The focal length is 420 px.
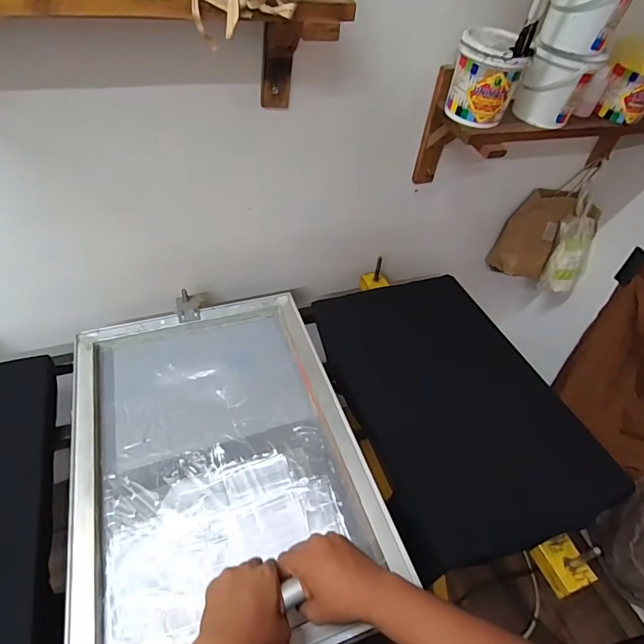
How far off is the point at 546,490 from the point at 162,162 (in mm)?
1116

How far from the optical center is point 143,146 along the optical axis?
0.94 m

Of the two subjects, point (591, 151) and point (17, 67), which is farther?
point (591, 151)

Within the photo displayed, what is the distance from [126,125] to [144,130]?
0.120 ft

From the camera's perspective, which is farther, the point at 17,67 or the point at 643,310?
the point at 643,310

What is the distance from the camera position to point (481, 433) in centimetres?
99.7

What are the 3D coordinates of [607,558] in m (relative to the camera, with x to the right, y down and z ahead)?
(0.830, 0.687, 1.232)

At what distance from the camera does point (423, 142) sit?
0.95 m

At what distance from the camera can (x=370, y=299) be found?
1.11 metres

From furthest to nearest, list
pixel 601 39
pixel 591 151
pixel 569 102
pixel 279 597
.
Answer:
pixel 591 151 > pixel 569 102 > pixel 601 39 > pixel 279 597

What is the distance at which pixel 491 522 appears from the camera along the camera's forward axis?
3.144 feet

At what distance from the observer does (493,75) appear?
0.71 meters

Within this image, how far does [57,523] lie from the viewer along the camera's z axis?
0.74 meters

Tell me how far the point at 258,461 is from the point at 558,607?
4.051 feet

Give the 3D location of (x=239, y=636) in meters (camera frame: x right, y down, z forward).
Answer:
(-0.083, 0.318, 0.430)

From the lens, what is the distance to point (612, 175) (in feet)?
3.74

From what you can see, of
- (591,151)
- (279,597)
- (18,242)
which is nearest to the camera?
(279,597)

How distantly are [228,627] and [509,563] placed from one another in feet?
4.29

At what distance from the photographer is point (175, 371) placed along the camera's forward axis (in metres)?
0.87

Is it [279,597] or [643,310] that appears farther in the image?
[643,310]

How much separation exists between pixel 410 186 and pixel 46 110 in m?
0.78

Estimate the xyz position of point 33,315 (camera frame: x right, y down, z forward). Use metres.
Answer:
(-0.703, -0.016, 1.033)

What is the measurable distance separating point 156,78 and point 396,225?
63.3cm
